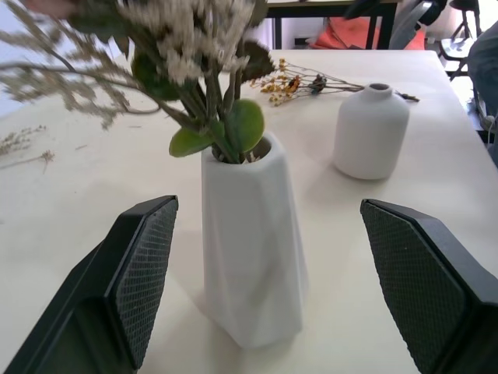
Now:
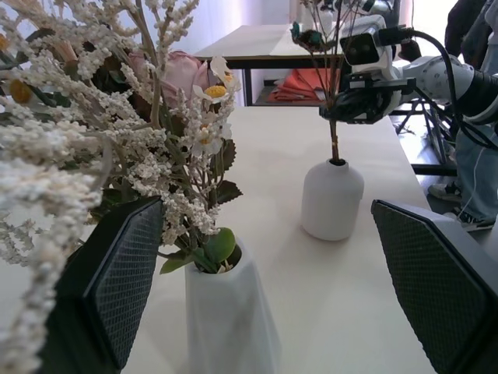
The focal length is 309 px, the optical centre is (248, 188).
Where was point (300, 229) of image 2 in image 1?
[332, 168]
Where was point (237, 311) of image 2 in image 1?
[262, 215]
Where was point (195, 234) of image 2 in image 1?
[214, 93]
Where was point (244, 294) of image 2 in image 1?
[272, 194]
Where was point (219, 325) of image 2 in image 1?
[240, 232]
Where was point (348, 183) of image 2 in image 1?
[393, 109]
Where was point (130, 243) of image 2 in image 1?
on the gripper
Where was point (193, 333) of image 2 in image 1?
[209, 243]
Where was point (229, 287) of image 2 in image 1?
[253, 181]
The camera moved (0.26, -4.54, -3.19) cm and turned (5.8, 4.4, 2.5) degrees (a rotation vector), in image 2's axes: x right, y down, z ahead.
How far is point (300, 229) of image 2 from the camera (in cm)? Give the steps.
In image 1: (332, 168)
Lens distortion: small
Corrected for the turn = (332, 168) rotated by (-5.8, -4.4, -2.5) degrees = (307, 196)
Parallax in y = 196 − 229 = -33 px
Pixels from centre = 196 − 188 = 8 px
Depth = (focal length × move down − pixels from centre × move ahead) ÷ parallax = (309 × (-4.54) − 8 × (-3.19)) ÷ (-33) = (-1402.86 − (-25.52)) ÷ (-33) = -1377.34 ÷ (-33) = 41.7 cm
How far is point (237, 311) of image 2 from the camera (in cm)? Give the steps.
In image 1: (262, 215)
Lens distortion: small
Corrected for the turn = (262, 215) rotated by (-5.8, -4.4, -2.5) degrees = (240, 247)
Parallax in y = 247 − 311 = -64 px
Pixels from centre = 247 − 188 = 59 px
Depth = (focal length × move down − pixels from centre × move ahead) ÷ parallax = (309 × (-4.54) − 59 × (-3.19)) ÷ (-64) = (-1402.86 − (-188.21)) ÷ (-64) = -1214.65 ÷ (-64) = 19.0 cm
